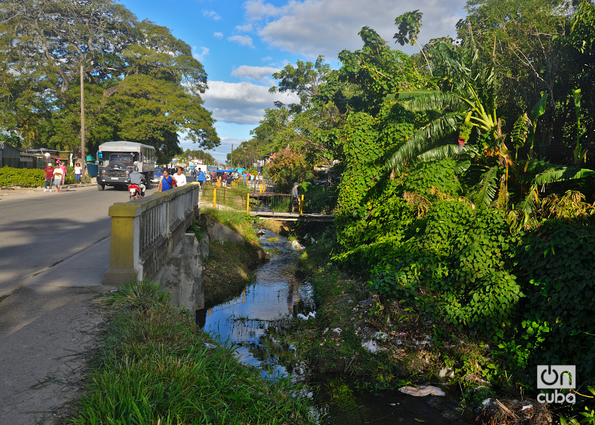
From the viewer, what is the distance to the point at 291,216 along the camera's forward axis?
21047 millimetres

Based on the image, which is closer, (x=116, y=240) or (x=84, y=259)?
(x=116, y=240)

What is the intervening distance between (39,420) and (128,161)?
94.3 ft

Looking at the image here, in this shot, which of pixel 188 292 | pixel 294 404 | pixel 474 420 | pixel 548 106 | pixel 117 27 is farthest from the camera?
pixel 117 27

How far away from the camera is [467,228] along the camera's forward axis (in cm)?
986

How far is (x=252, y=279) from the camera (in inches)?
636

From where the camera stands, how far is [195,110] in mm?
47844

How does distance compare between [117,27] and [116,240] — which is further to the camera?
[117,27]

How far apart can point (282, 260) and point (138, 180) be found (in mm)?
7240

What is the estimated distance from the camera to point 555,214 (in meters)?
9.02

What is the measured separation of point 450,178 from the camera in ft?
40.0

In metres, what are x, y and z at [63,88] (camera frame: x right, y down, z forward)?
(-23.55, -12.52, 43.28)

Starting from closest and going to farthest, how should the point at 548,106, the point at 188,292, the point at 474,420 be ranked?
the point at 474,420 < the point at 188,292 < the point at 548,106

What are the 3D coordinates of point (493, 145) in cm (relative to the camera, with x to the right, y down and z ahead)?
(529, -182, 1159)

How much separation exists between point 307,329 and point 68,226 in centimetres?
742

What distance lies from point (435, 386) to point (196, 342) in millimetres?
5384

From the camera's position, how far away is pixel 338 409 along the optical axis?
7496 millimetres

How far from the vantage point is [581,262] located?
7.46m

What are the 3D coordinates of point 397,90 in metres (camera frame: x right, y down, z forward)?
(3.69, -4.49, 15.77)

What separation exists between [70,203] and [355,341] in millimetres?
14760

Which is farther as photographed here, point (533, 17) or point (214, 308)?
point (533, 17)

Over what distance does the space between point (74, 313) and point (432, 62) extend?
13.9 metres

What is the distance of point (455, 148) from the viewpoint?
38.2ft
